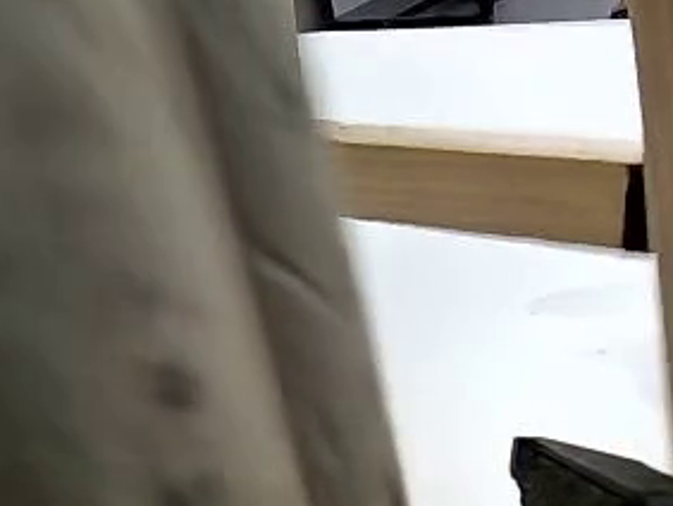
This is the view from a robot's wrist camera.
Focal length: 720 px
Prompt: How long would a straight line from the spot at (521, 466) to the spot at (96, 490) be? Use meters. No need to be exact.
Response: 0.06 m

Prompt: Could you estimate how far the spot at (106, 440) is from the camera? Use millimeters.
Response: 46 mm

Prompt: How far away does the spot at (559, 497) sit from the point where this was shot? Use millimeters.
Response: 82 mm

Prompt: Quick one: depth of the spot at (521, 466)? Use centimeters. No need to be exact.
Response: 9 cm

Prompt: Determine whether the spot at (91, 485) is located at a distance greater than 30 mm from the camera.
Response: Yes

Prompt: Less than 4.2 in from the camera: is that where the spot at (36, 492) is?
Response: Yes

